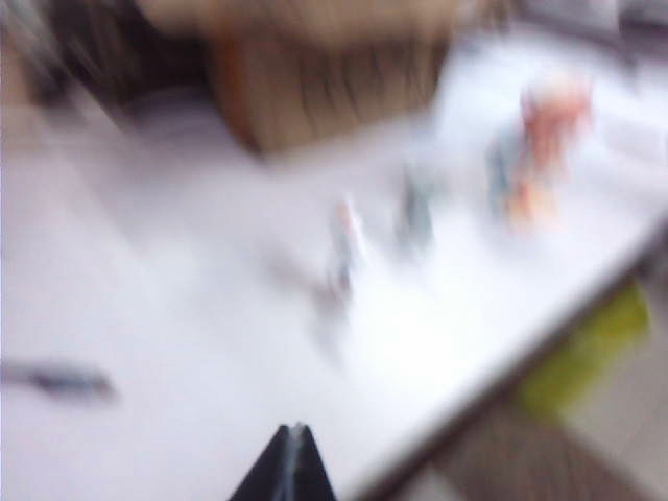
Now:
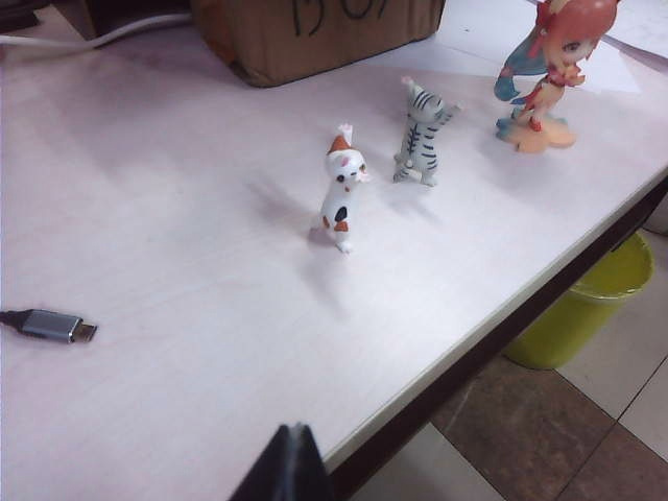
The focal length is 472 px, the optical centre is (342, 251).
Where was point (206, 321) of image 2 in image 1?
[220, 380]
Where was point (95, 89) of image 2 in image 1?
[122, 163]
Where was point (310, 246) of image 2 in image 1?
[316, 308]
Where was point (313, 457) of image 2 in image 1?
on the gripper
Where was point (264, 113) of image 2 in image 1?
[275, 184]
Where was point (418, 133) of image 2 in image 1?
[413, 202]
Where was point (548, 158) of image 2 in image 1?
[536, 226]
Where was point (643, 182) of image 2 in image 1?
[624, 248]
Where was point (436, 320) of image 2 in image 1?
[434, 379]
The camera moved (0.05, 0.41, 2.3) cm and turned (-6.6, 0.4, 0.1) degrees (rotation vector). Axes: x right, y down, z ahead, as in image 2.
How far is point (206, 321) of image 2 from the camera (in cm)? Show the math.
Same point in image 1: (220, 380)
Lens distortion: small
Without the rotation = (220, 380) rotated by (6.6, -0.4, -0.1) degrees = (220, 323)
Disparity in x = 220 − 206 = 14 px
Pixels from centre = 220 − 342 = -122 px
Depth = (focal length × move right − pixels from centre × move ahead) / disparity = (472 × 0.05 − (-122) × 2.3) / 14 = (23.6 − (-280.6)) / 14 = 304.2 / 14 = 21.7 cm
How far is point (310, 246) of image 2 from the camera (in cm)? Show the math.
Same point in image 1: (316, 308)
Lens distortion: small
Without the rotation = (316, 308) rotated by (6.6, -0.4, -0.1) degrees = (313, 253)
Disparity in y = 253 − 246 = 7 px, too small to triangulate
Depth ≈ 24.5 cm
